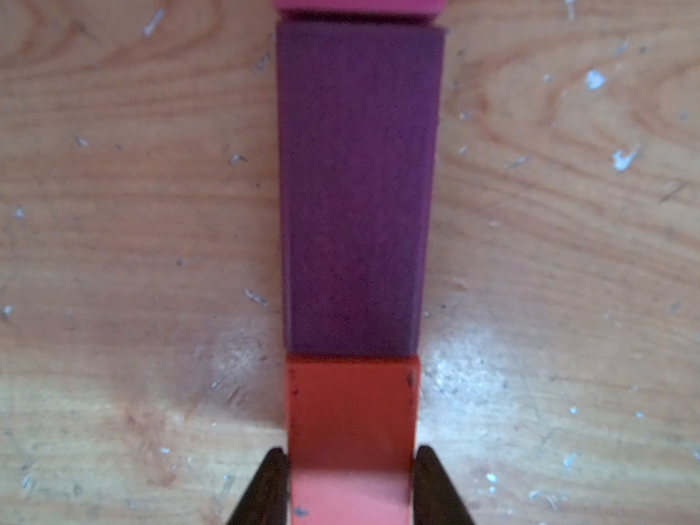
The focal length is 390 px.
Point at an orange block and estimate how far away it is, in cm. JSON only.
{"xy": [352, 399], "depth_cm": 8.4}
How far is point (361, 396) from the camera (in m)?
0.084
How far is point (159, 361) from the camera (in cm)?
10.0
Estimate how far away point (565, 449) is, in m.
0.108
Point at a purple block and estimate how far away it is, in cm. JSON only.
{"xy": [352, 233], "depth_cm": 7.5}
